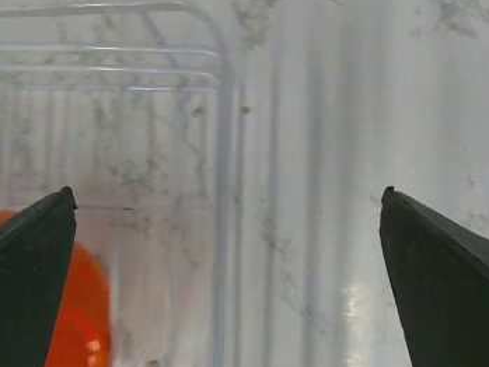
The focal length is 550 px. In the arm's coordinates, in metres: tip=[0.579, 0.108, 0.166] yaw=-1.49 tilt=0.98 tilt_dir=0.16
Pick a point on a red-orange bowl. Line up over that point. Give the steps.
Red-orange bowl: pixel (69, 346)
Spot straight below the gripper: (260, 197)
Gap right in the image ~ -0.067 m
Gap up in the image ~ -0.055 m
Image right, in the arm's axes = (cos(yaw), sin(yaw)) = (cos(-1.49), sin(-1.49)) = (0.081, -0.997)
Image up, in the arm's axes = (-sin(yaw), cos(yaw)) = (0.997, 0.081)
Move = gap right * image right + gap up * image up = -0.067 * (0.081, -0.997) + (-0.055) * (0.997, 0.081) = (-0.060, 0.062) m
New position = tip + move = (0.579, 0.108) + (-0.060, 0.062) = (0.519, 0.170) m
Distance to move = sqrt((-0.060)**2 + 0.062**2) = 0.086 m
Lined up already (within 0.02 m)? 0.086 >= 0.02, so no
